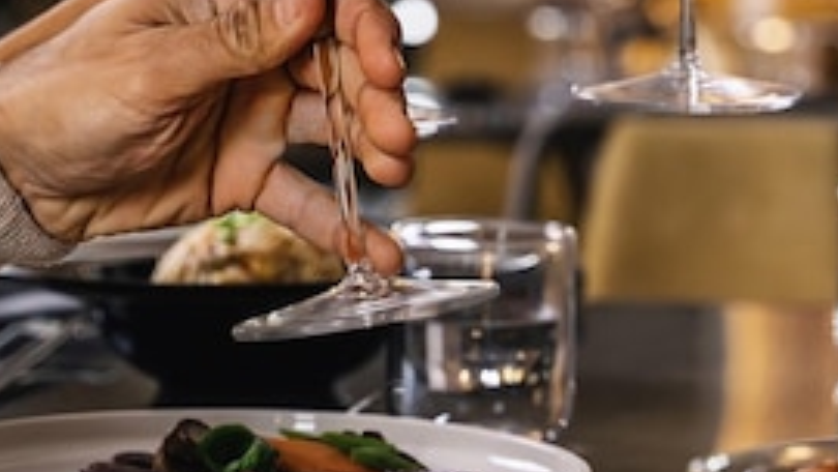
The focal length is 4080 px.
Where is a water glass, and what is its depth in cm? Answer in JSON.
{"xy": [498, 333], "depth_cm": 156.7}
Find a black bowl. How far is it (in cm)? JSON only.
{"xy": [203, 330], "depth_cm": 158.6}
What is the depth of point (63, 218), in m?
1.42
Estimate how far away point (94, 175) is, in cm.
140.5
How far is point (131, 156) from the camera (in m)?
1.41
